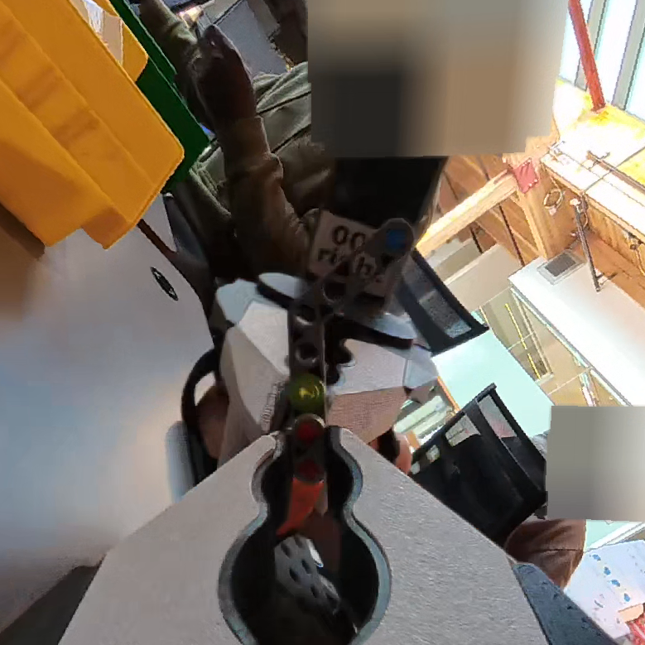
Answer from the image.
Operator: Tell me which of pixel (555, 566) and pixel (122, 143) sits nearer to the lens.
Robot: Of pixel (555, 566) and pixel (122, 143), the camera is closer to pixel (122, 143).
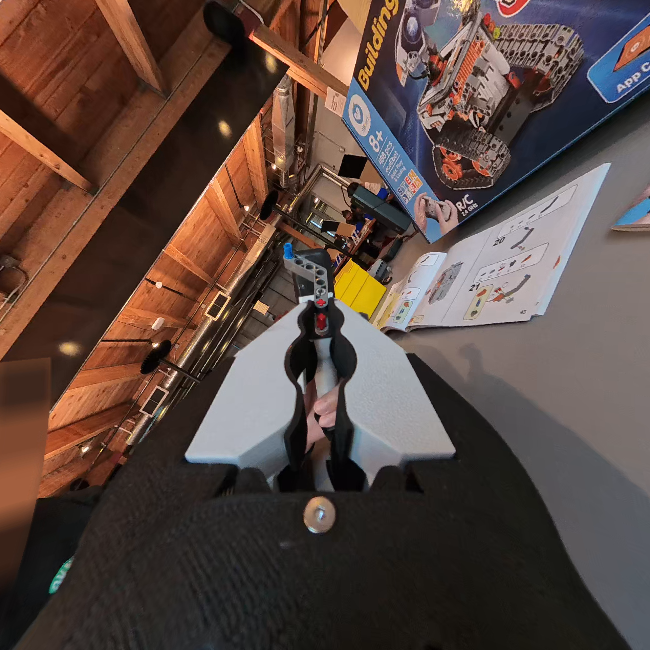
Operator: Tell me which of the grey bent beam located at (311, 272) and the open instruction booklet located at (492, 267) sits nearer to the lens.
Robot: Of the grey bent beam located at (311, 272) and the open instruction booklet located at (492, 267), the camera is closer to the grey bent beam.
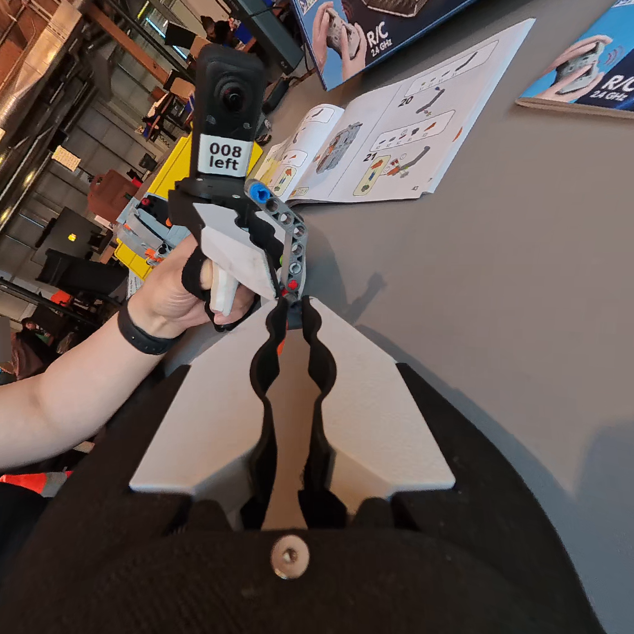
Operator: Tell me which of the table located at (520, 338) and the partly built grey model located at (146, 228) sits nearer to the lens.
Robot: Of the table located at (520, 338) and the partly built grey model located at (146, 228), the camera is closer to the table.
